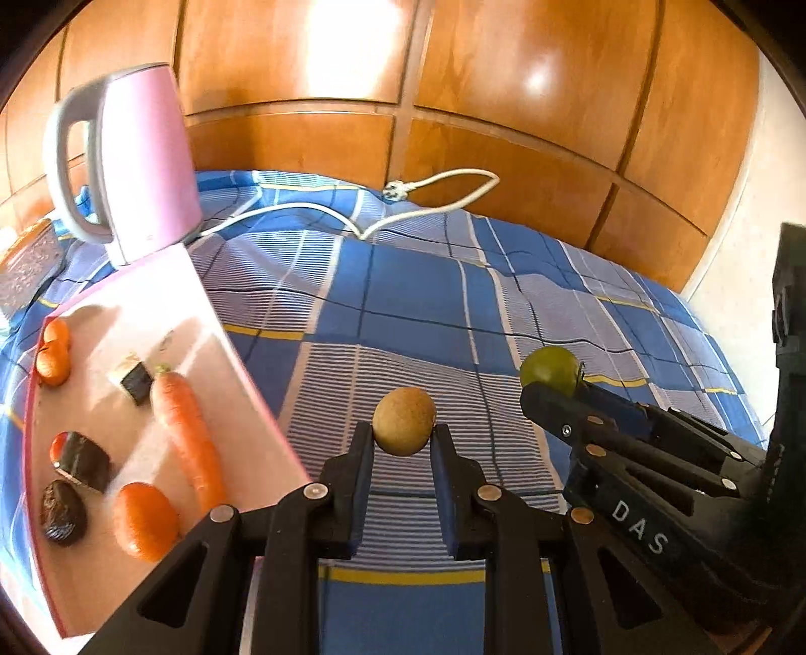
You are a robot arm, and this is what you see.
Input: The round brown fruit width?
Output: about 0.9 inches
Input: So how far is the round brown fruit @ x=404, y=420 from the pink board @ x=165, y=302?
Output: about 10.0 inches
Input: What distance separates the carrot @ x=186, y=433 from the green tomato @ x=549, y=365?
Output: about 7.5 inches
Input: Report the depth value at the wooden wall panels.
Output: about 12.7 inches
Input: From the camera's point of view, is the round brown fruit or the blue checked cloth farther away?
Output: the blue checked cloth
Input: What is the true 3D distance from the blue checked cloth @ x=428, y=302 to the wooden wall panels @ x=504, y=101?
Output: about 13.7 inches
